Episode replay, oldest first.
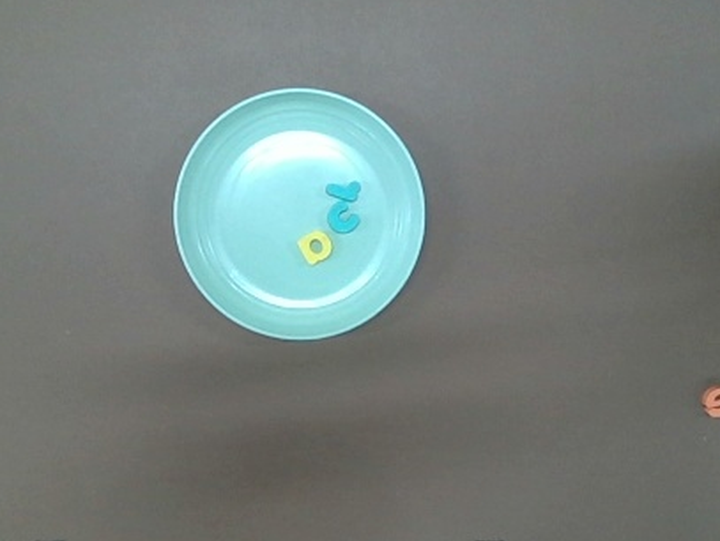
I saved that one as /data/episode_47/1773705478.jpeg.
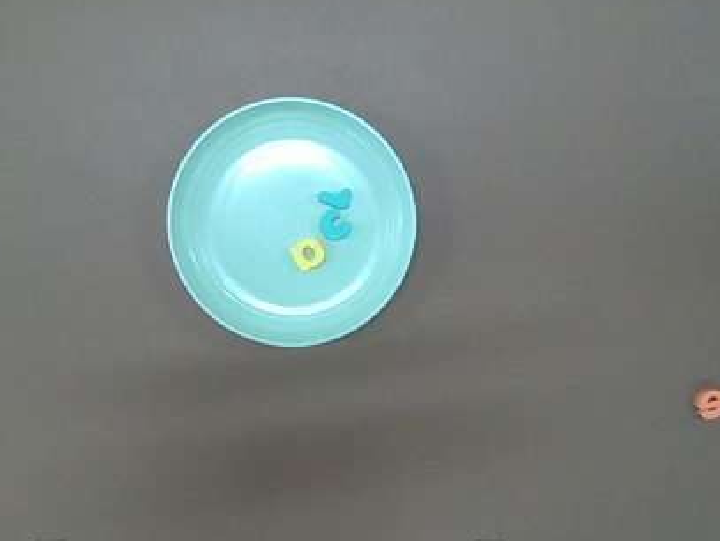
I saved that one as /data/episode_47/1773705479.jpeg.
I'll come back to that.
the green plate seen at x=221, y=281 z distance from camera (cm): 55.9
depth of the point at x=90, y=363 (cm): 56.8
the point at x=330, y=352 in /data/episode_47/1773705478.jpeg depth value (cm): 57.9
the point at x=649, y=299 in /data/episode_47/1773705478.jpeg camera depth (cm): 59.3
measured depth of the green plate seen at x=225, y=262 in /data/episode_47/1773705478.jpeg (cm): 55.5
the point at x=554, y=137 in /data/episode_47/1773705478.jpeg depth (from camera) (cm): 57.2
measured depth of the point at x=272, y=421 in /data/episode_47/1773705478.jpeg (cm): 58.2
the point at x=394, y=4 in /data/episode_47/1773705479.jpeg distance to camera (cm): 55.6
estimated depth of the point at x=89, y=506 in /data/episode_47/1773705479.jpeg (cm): 58.1
